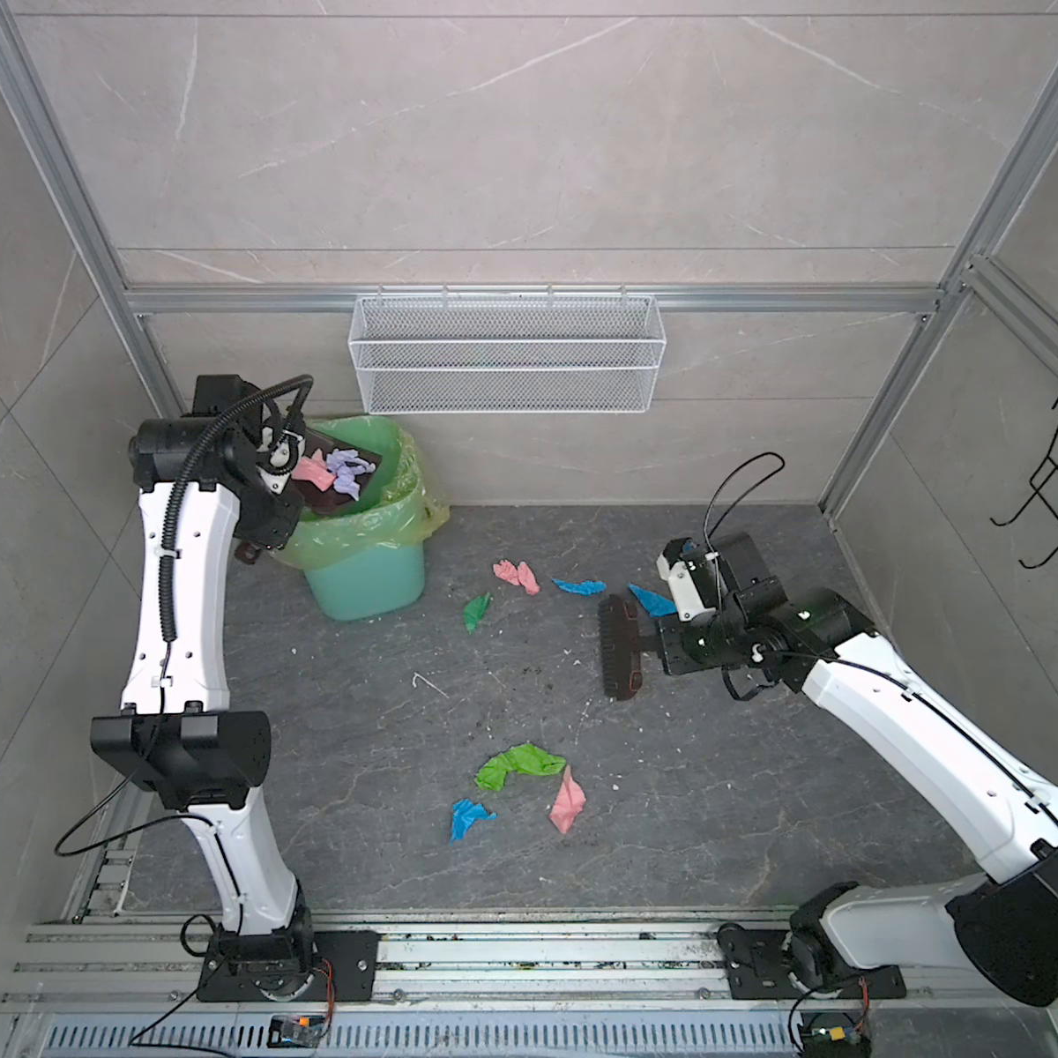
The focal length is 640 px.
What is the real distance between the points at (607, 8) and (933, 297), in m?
0.608
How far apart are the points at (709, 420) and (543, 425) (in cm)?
28.6
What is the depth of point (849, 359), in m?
1.034
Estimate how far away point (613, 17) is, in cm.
70.4
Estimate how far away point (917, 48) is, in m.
0.732
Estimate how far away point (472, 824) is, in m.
0.851
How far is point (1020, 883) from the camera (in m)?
0.402
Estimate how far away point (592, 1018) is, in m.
0.722
